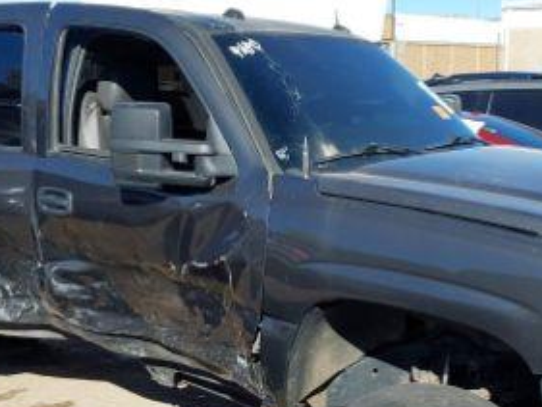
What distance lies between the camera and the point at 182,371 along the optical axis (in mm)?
4096

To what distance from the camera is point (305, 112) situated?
3.99 meters

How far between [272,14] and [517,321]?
7708 mm

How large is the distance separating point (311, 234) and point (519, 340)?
2.73 ft

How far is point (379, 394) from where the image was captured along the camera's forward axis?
137 inches

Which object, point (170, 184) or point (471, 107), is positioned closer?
point (170, 184)

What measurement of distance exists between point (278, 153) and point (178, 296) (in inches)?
28.8

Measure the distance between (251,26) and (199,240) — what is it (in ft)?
3.77

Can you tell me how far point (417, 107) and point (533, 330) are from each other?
181 centimetres

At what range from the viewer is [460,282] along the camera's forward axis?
3.14 metres

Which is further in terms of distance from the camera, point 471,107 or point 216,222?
point 471,107

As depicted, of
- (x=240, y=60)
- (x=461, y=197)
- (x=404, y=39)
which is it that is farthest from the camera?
(x=404, y=39)

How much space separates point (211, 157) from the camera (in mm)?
3719

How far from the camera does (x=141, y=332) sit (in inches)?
161

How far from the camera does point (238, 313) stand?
3.71 metres

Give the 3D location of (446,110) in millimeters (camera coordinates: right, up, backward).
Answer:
(878, 462, -4853)

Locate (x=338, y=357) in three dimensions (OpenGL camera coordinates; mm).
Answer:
(260, -596, -3690)

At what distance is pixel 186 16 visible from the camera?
13.7 feet

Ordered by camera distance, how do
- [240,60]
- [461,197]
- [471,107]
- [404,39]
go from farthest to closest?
[404,39] > [471,107] > [240,60] > [461,197]

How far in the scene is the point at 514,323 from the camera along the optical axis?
10.0ft

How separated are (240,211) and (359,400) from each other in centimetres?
84

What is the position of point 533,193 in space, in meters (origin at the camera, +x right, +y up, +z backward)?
(0.93, 0.03, -3.45)
